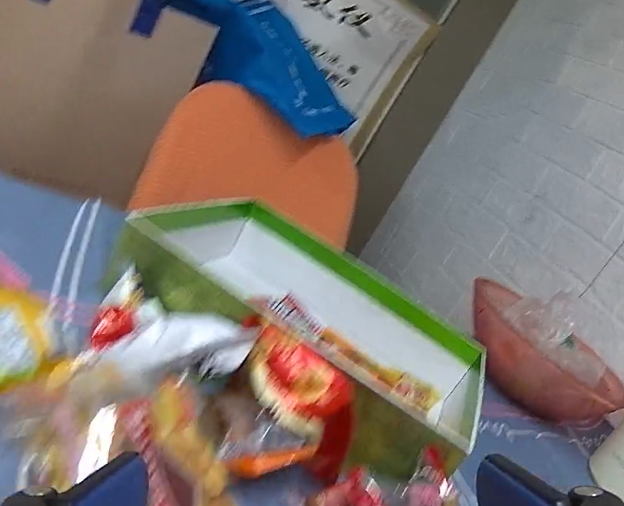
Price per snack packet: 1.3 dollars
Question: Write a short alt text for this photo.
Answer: Snack packets around an open box

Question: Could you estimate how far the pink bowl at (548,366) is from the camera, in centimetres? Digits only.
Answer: 51

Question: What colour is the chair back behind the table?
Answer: The chair back is orange.

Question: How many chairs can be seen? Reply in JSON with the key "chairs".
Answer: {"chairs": 1}

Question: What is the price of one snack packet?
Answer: 1.3 dollars

